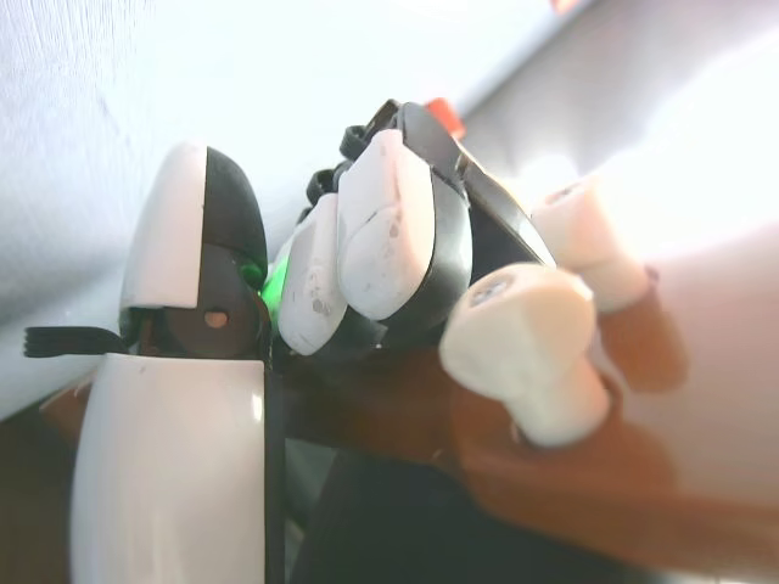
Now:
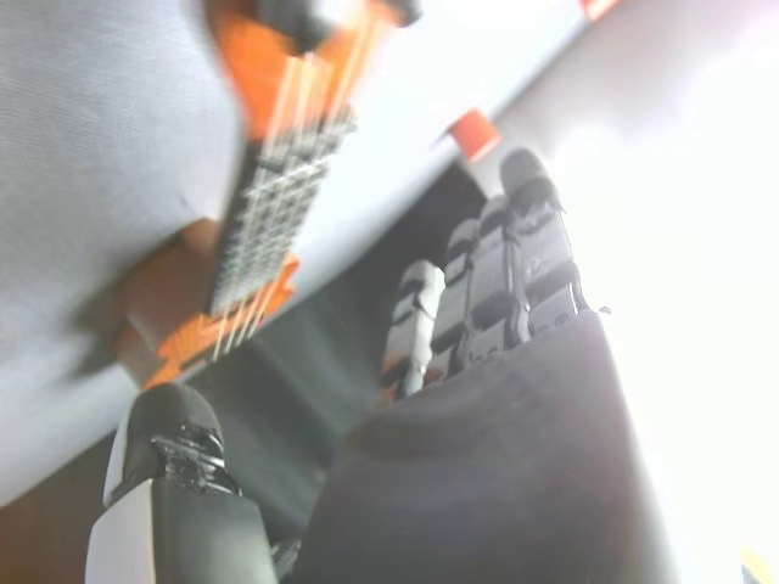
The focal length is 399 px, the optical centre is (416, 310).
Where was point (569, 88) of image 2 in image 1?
[534, 95]
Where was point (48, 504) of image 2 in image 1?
out of view
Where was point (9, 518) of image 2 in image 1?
out of view
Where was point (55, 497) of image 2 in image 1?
out of view
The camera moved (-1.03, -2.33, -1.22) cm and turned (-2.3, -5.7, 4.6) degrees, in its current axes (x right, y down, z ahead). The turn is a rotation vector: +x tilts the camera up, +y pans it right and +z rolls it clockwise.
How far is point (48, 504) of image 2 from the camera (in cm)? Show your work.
Same point in image 1: out of view, so can't triangulate
Depth by eye ≈ 49.9 cm
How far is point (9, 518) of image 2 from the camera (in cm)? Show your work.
Same point in image 1: out of view, so can't triangulate
Depth by eye ≈ 47.6 cm
